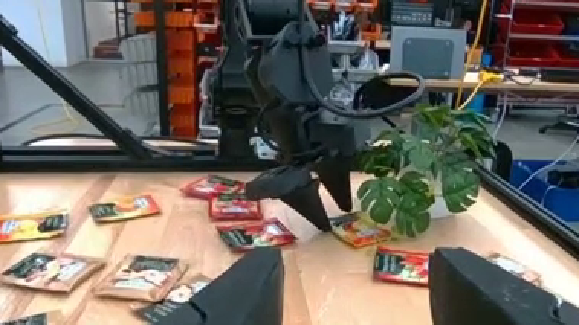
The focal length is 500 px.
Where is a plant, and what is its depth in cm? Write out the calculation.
Position in the image: (422, 165)
Edge pixels: (398, 130), (460, 211)
Size in the image = sqrt((460 - 398)^2 + (211 - 130)^2) = 102 px
Real size ≈ 12.2 cm
Depth = focal length * real size / size in the image = 500 * 12.2 / 102 = 59.8 cm
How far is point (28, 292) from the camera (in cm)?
42.8
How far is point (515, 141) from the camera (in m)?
3.673
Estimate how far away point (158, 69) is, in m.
2.551
